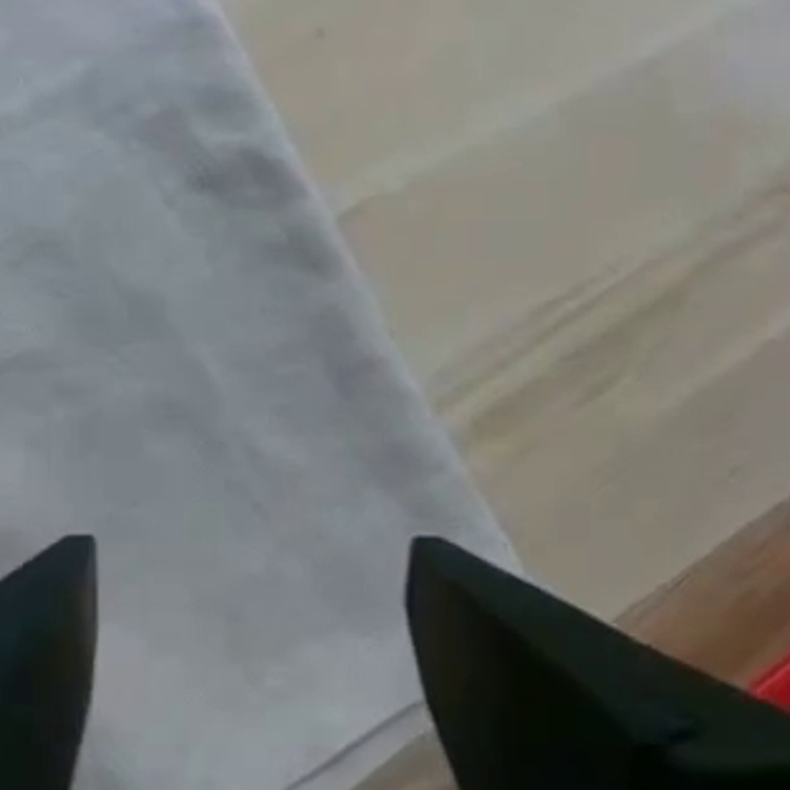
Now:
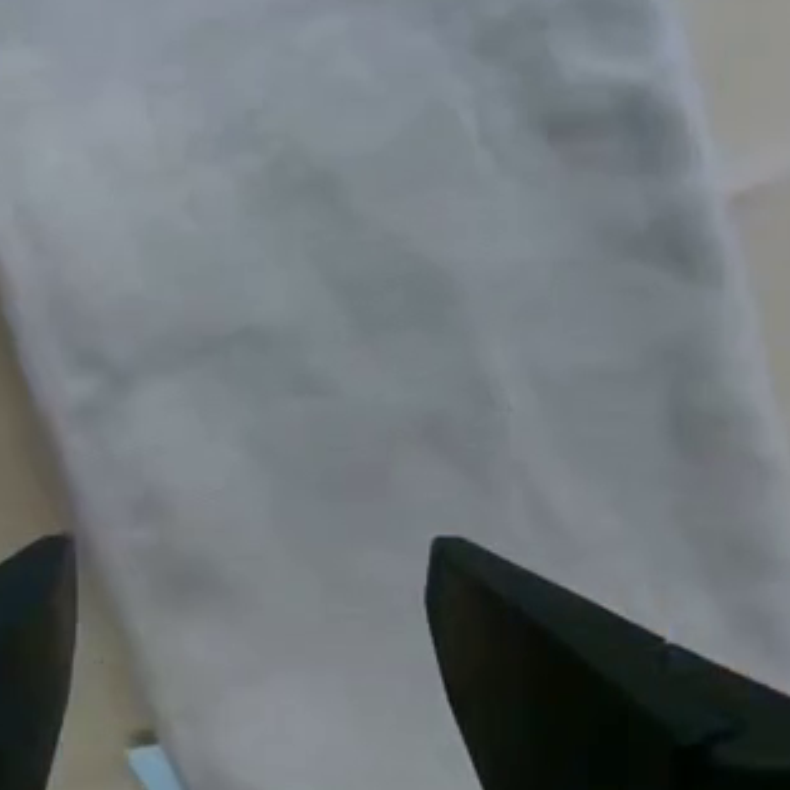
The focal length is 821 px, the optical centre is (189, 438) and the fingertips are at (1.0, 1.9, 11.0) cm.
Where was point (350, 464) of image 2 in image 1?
[112, 446]
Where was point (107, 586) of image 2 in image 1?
out of view
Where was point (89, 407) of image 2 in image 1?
out of view
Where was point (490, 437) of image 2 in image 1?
[209, 410]
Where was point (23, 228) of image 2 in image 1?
out of view
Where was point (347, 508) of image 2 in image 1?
[116, 479]
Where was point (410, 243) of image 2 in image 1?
[123, 279]
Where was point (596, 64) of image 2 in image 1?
[222, 136]
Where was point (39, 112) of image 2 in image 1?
out of view
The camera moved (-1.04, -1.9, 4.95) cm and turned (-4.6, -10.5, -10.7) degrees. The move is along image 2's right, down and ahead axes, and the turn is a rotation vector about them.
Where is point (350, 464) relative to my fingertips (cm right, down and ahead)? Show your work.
In image 1: (112, 446)
Lens distortion: small
Corrected for the turn = (112, 446) rotated by (4.6, 10.5, 10.7) degrees = (268, 380)
Disparity in y = 380 - 464 = -84 px
Pixels from centre = 380 - 438 = -58 px
Depth = (focal length * move down - pixels from centre * move ahead) / disparity = (821 * (-1.9) - (-58) * 4.95) / (-84) = (-1559.9 - (-287.1)) / (-84) = -1272.8 / (-84) = 15.2 cm
Right of the camera = (x - centre x) * depth / focal length = (350 - 189) * 15.2 / 821 = 3.0 cm
Down from the camera = (y - centre y) * depth / focal length = (464 - 438) * 15.2 / 821 = 0.5 cm
From the fingertips = (right, down, depth) - fingertips = (3.0, 0.5, 15.2) - (1.0, 1.9, 11.0) = (2.0, -1.4, 4.2) cm
Between the fingers? no
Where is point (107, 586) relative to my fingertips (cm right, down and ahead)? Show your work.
In image 1: out of view, so can't triangulate
Depth by eye ~ 15.1 cm
Right of the camera = (x - centre x) * depth / focal length = (107 - 189) * 15.1 / 821 = -1.5 cm
Down from the camera = (y - centre y) * depth / focal length = (586 - 438) * 15.1 / 821 = 2.7 cm
From the fingertips = (right, down, depth) - fingertips = (-1.5, 2.7, 15.1) - (1.0, 1.9, 11.0) = (-2.5, 0.8, 4.1) cm
Between the fingers? no
